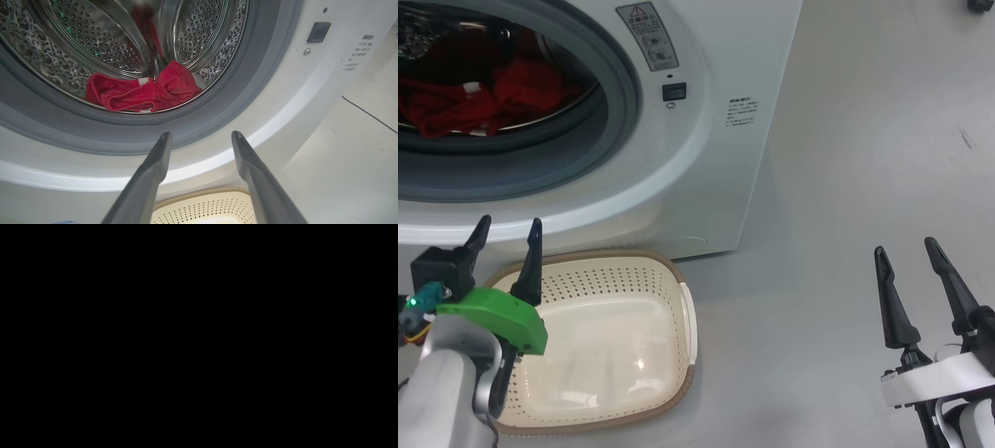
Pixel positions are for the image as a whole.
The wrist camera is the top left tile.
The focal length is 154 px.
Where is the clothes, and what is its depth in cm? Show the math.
Location: (143, 91)
Opposite edges: (86, 99), (194, 81)
Apparent size = √((194 - 86)² + (99 - 81)²) = 109 px
Physical size ≈ 17.8 cm
Distance = focal length × physical size / apparent size = 154 × 17.8 / 109 = 25.1 cm
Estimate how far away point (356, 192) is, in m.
0.450
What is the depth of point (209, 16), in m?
0.419
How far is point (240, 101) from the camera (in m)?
0.193
